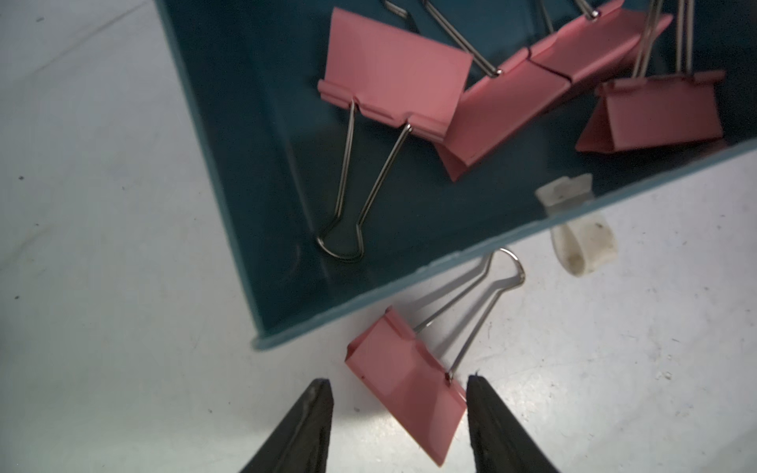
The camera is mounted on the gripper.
Centering the tool tip on the pink clip located at [393, 368] calls for a sideways translation of 1 mm to the right.
In the end effector frame, the vertical misalignment between the approach axis and the pink clip located at [393, 368] is 5 mm up.
